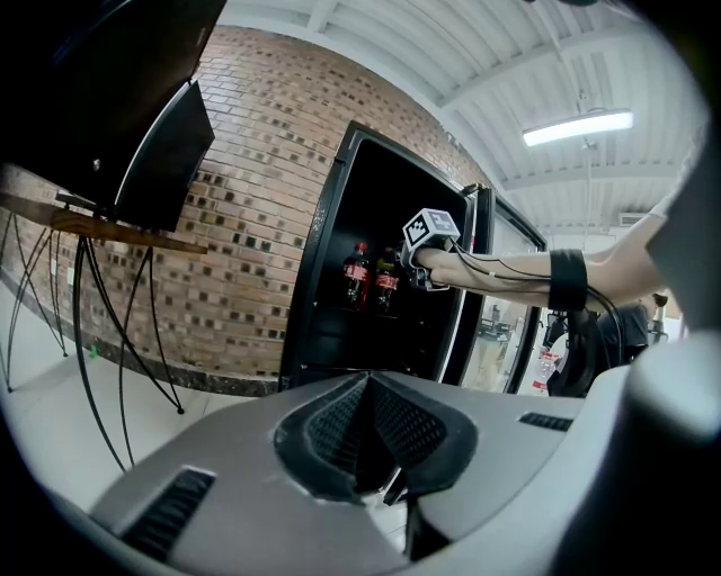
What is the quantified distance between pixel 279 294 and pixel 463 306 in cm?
79.3

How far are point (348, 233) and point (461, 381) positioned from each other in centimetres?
56.6

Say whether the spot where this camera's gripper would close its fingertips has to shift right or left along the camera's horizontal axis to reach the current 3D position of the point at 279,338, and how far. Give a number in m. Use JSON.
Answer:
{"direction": "left", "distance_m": 0.442}

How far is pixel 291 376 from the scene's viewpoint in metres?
0.265

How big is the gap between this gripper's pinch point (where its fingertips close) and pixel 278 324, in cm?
84.4

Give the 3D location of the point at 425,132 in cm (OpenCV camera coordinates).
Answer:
(56.2, -138.9, 117.0)

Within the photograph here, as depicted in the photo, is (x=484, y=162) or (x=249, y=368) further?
(x=484, y=162)

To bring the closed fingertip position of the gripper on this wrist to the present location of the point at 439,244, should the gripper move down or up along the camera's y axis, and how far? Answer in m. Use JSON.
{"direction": "up", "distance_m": 0.142}

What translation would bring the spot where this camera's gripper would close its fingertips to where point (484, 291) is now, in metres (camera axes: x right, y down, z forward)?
(0.209, -0.042, 0.155)

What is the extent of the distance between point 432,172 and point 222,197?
902 millimetres

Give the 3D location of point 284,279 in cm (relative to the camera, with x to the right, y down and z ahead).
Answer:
(-39.7, -3.1, 81.5)

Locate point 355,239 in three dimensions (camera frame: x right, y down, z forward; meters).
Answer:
(-0.027, -0.168, 0.597)

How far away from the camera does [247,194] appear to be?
68.2cm

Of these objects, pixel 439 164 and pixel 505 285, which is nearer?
pixel 505 285

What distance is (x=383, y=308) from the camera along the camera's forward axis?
18.38 inches

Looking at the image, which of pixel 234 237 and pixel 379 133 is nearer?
pixel 379 133

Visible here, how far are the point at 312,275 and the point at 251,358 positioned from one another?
79.3 cm

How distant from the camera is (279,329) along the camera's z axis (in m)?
0.818

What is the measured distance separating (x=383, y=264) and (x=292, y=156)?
0.790 meters

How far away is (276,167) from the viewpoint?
72.3cm

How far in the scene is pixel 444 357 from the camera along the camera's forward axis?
401 millimetres

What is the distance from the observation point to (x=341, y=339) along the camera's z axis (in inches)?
24.85

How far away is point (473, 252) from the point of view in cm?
38.4

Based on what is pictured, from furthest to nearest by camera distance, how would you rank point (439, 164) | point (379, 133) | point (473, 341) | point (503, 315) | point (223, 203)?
point (439, 164), point (223, 203), point (503, 315), point (473, 341), point (379, 133)

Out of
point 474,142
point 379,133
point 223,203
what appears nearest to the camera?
point 379,133

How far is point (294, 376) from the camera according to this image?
0.267m

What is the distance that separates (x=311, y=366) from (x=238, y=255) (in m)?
0.668
